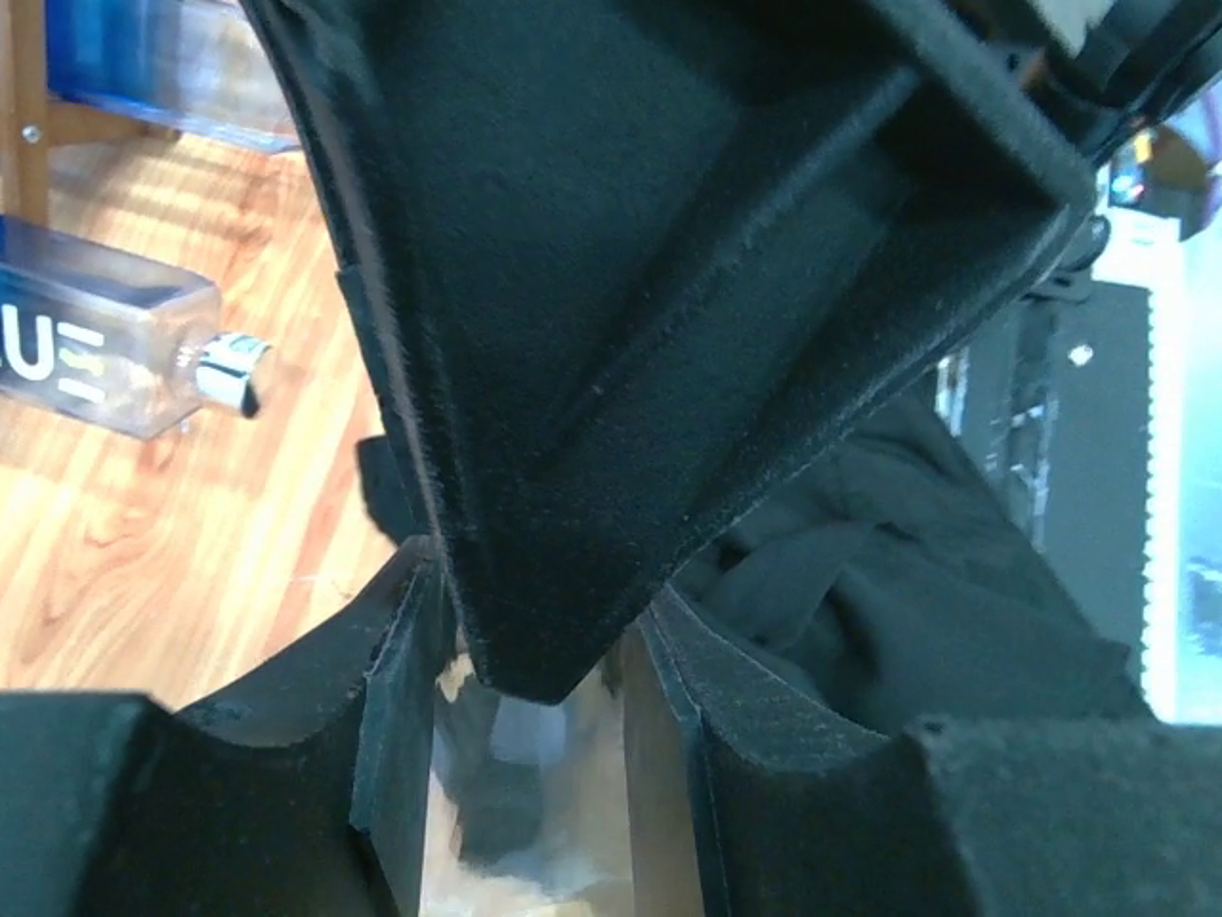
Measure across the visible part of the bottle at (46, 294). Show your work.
Physical span ~ 7.4 cm
Opposite edges: (16, 396), (64, 235)
Span in pixels = sqrt((64 - 16)**2 + (396 - 235)**2) = 168 px
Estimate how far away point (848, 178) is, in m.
0.073
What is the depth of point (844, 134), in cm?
6.3
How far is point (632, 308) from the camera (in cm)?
7.5
